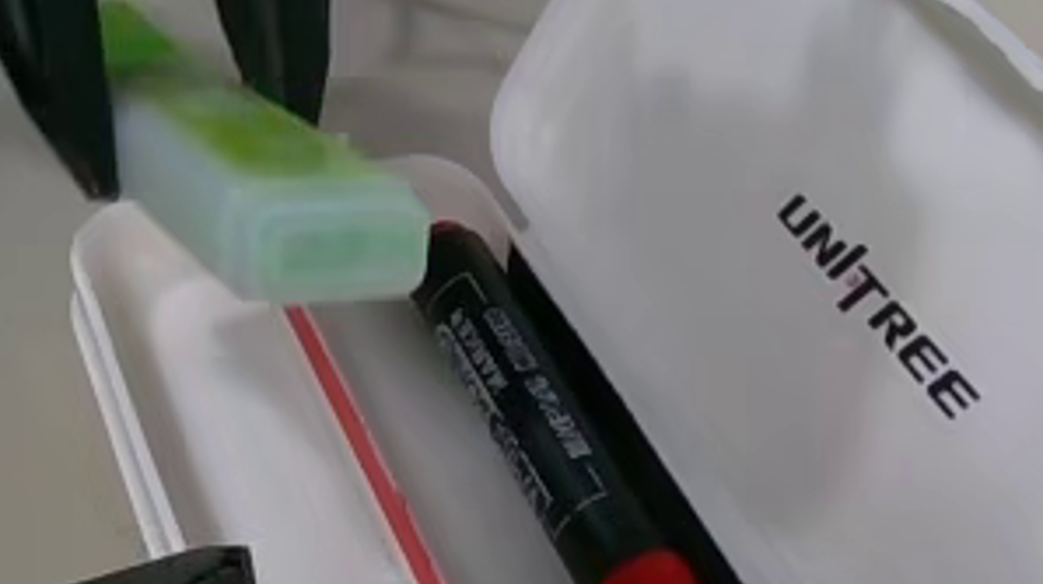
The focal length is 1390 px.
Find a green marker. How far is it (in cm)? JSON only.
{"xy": [271, 204], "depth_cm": 18.3}
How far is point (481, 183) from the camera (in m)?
0.334
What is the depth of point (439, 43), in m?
0.365
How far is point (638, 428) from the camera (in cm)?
26.2
